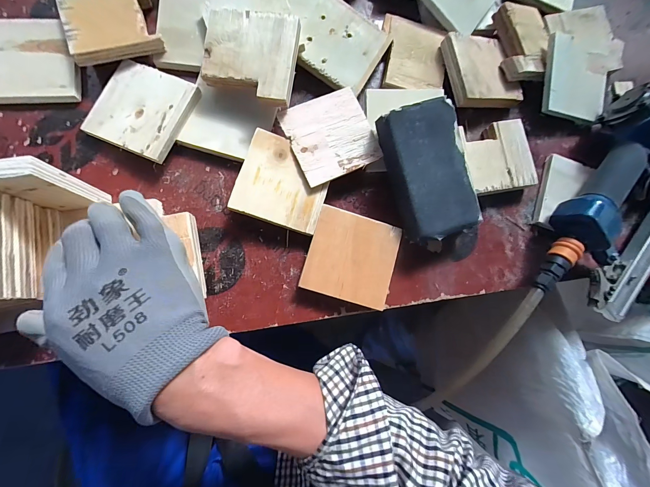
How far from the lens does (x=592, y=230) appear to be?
0.293 metres

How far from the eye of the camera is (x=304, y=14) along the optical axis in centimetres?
31.5

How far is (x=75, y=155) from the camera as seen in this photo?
304 mm

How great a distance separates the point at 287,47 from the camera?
28.6 cm

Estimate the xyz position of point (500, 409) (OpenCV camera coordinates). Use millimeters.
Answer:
(302, 286, 502)

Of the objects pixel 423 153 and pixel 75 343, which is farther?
pixel 423 153

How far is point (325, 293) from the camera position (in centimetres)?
29.3

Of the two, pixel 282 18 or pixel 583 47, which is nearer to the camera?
pixel 282 18

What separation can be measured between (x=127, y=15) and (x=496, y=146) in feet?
1.391

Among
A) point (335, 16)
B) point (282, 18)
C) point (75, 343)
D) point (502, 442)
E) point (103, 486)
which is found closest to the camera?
point (75, 343)

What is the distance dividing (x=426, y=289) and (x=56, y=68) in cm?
45.7

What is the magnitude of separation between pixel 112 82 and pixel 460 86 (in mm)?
376

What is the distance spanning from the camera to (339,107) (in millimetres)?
313

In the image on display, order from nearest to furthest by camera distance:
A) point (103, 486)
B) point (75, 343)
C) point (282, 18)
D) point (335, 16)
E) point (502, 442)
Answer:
point (75, 343)
point (282, 18)
point (335, 16)
point (103, 486)
point (502, 442)

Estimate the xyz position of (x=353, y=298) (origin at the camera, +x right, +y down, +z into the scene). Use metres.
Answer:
(0.029, 0.056, 0.296)

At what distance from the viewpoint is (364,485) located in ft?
0.678

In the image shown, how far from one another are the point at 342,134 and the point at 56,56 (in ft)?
1.020

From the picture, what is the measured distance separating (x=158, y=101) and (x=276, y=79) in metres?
0.126

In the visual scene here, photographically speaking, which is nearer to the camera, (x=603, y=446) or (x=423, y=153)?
(x=423, y=153)

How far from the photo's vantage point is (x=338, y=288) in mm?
297

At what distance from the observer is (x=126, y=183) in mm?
304

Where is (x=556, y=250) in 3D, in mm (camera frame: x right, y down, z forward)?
(242, 7, 305)

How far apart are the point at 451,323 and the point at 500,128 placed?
0.406 metres
